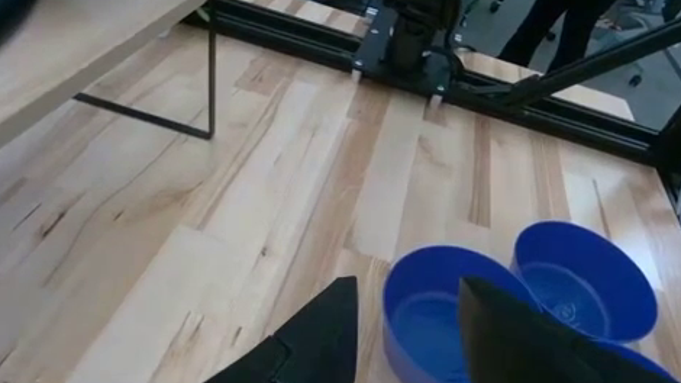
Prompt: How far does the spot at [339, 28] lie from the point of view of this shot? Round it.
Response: The spot at [339, 28] sits 70 cm from the camera.

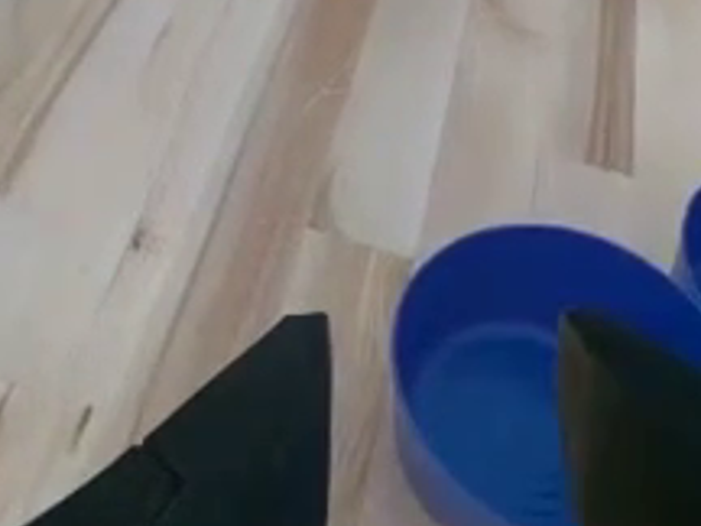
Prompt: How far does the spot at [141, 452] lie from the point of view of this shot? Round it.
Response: The spot at [141, 452] sits 7 cm from the camera.

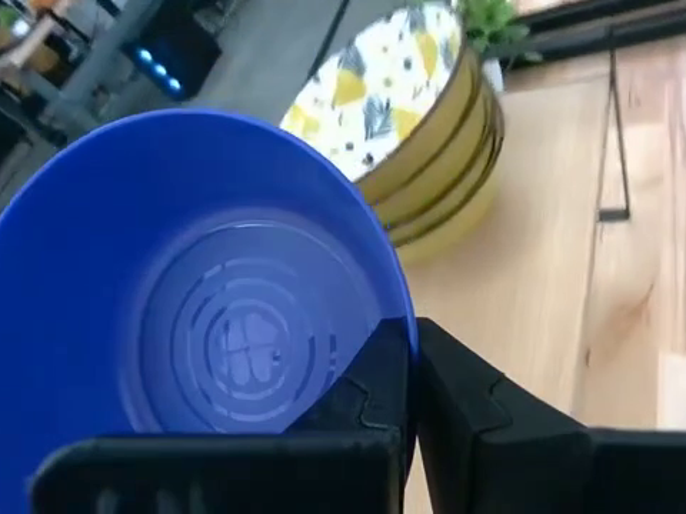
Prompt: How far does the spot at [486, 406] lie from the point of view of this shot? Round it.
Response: The spot at [486, 406] sits 6 cm from the camera.

